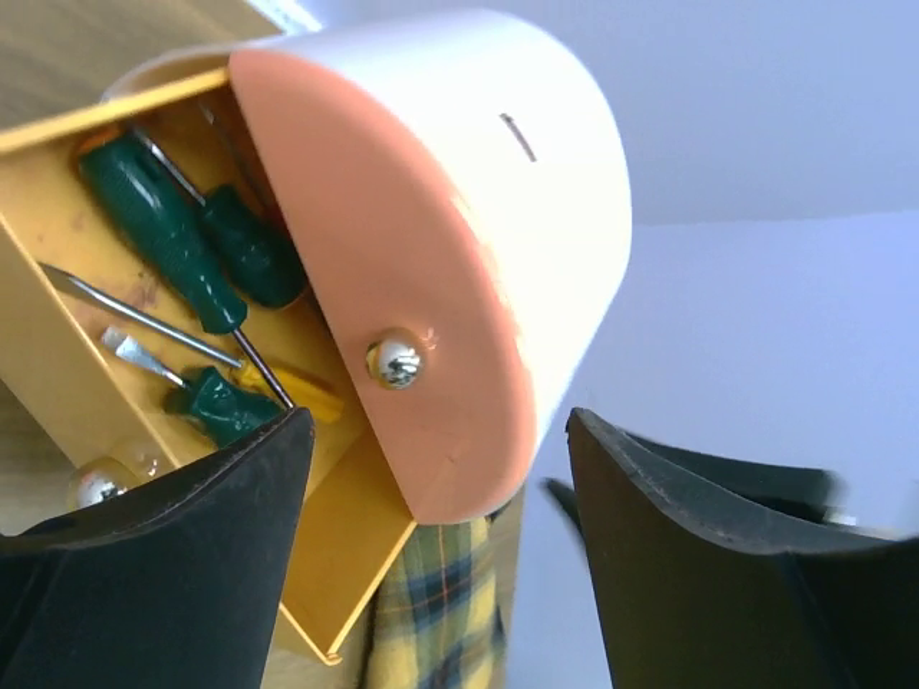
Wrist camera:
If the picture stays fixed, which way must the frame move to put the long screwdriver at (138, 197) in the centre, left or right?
left
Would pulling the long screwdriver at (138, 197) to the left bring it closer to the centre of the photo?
no
